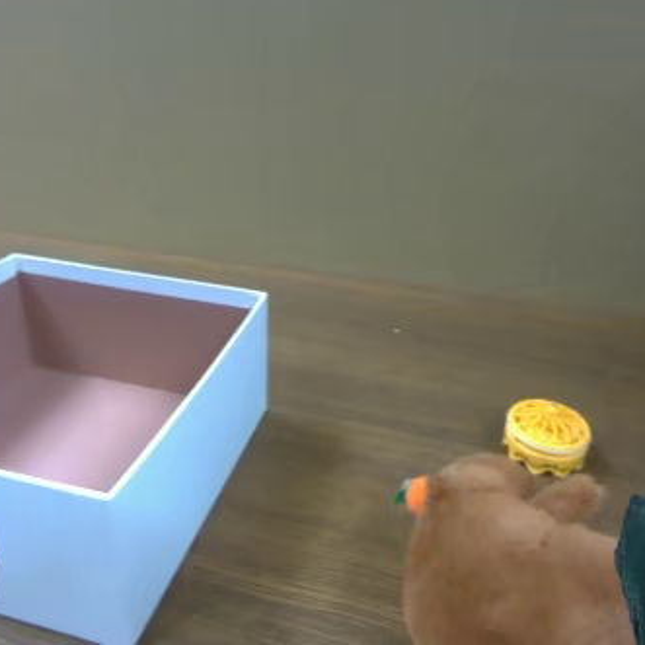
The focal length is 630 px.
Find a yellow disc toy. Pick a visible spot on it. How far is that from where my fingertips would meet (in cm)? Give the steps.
Where the fingertips would meet: at (310, 524), depth ~ 9.5 cm
Yellow disc toy: at (544, 427), depth ~ 39.4 cm
Ahead = object depth - fingertip depth = 39.4 - 9.5 = 29.9 cm
Right of the fingertips ~ 14.6 cm
Down from the fingertips ~ 5.0 cm
Straight-line distance = sqrt(ahead**2 + right**2 + down**2) = sqrt(29.9**2 + 14.6**2 + 5.0**2) = 33.6 cm
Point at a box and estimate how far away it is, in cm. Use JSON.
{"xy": [55, 390], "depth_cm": 45.0}
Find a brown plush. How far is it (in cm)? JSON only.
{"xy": [509, 573], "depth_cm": 23.2}
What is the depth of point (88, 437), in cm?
40.5
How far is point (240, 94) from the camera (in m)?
0.603
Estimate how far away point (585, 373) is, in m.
0.499
